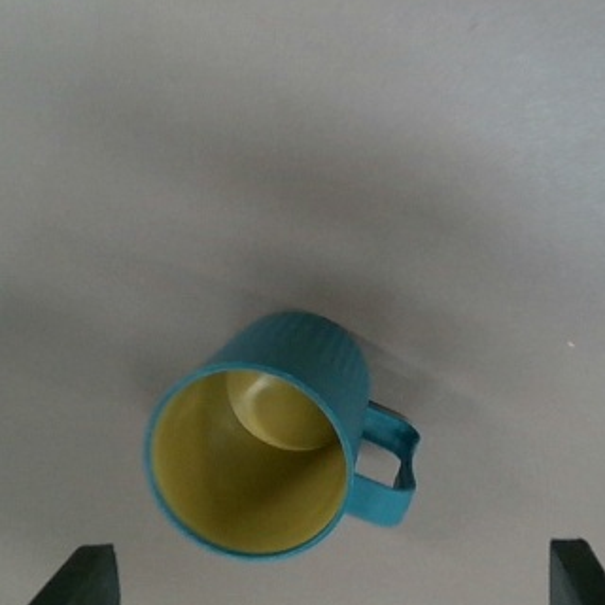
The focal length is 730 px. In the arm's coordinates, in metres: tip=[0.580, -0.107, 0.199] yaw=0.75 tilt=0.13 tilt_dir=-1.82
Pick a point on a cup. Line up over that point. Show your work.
Cup: pixel (269, 437)
Where the gripper would land: (401, 335)
Error right in the picture ≈ -0.066 m
Error up in the picture ≈ -0.052 m
Picture right, in the arm's axes = (cos(yaw), sin(yaw)) = (cos(0.75), sin(0.75)) = (0.732, 0.682)
Picture up, in the arm's axes = (-sin(yaw), cos(yaw)) = (-0.682, 0.732)
Move = error right · picture right + error up · picture up = -0.066 · (0.732, 0.682) + (-0.052) · (-0.682, 0.732) = (-0.013, -0.083) m
Goal = tip + move = (0.580, -0.107) + (-0.013, -0.083) = (0.567, -0.190) m
Distance to move = √((-0.013)² + (-0.083)²) = 0.084 m
Lined up before moving (within 0.02 m)? 0.084 ≥ 0.02, so no
